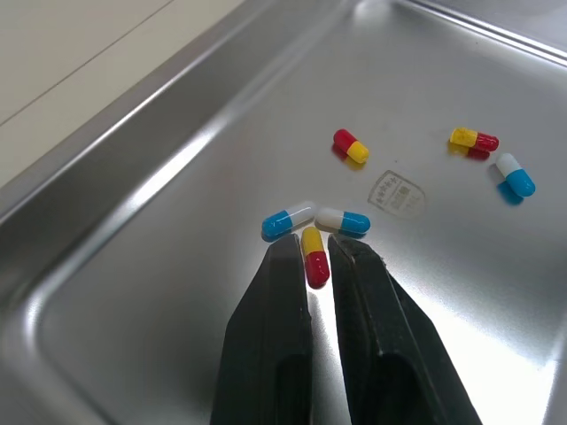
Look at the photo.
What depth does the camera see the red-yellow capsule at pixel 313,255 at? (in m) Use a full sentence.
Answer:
The depth of the red-yellow capsule at pixel 313,255 is 0.125 m.
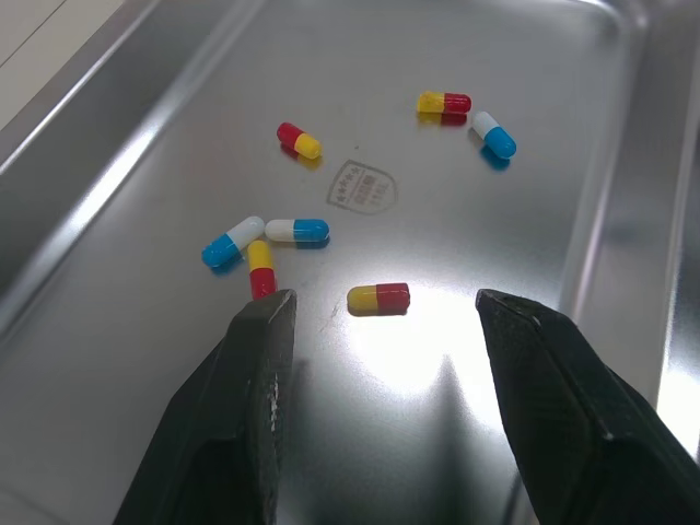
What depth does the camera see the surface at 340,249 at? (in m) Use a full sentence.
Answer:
The depth of the surface at 340,249 is 0.141 m.
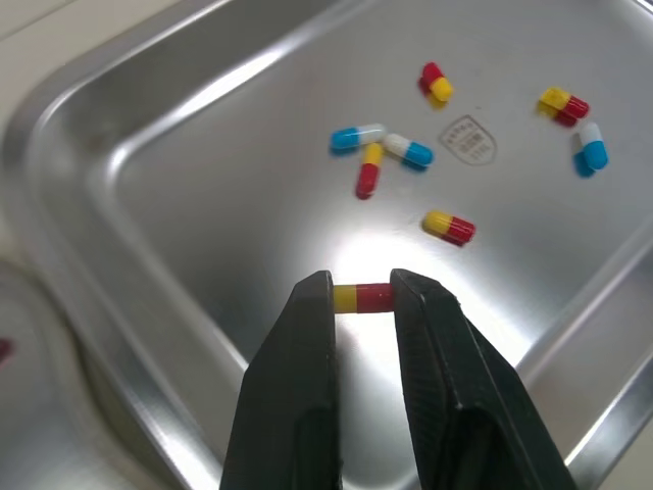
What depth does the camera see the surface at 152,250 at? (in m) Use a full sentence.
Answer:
The depth of the surface at 152,250 is 0.143 m.
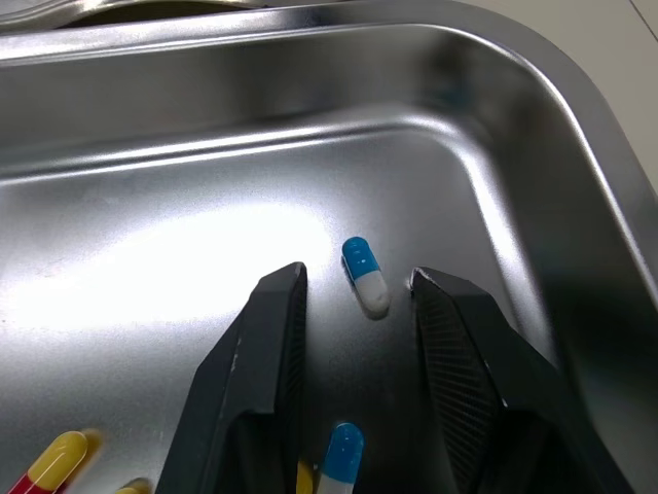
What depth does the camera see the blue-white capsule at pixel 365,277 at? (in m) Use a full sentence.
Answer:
The depth of the blue-white capsule at pixel 365,277 is 0.099 m.
